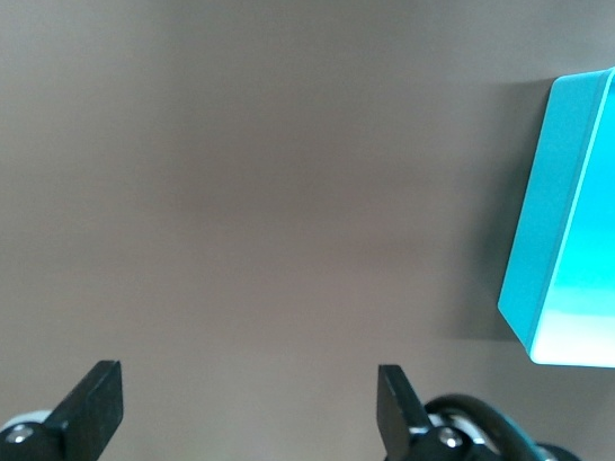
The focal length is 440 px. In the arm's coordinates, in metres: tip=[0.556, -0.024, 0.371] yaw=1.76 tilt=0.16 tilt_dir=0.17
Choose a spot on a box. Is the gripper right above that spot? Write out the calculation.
Box: at (550, 201)
Going straight down, the gripper lands at: (270, 178)
Offset right in the picture ≈ 0.310 m
Offset up in the picture ≈ -0.020 m
Picture right, in the arm's axes = (cos(yaw), sin(yaw)) = (cos(1.76), sin(1.76)) = (-0.188, 0.982)
Picture up, in the arm's axes = (-sin(yaw), cos(yaw)) = (-0.982, -0.188)
Move = offset right × picture right + offset up × picture up = 0.310 × (-0.188, 0.982) + (-0.020) × (-0.982, -0.188) = (-0.039, 0.308) m
New position = tip + move = (0.556, -0.024) + (-0.039, 0.308) = (0.517, 0.284) m
Length of the move = √((-0.039)² + 0.308²) = 0.310 m
Lined up (within 0.02 m)? 0.310 ≥ 0.02, so no
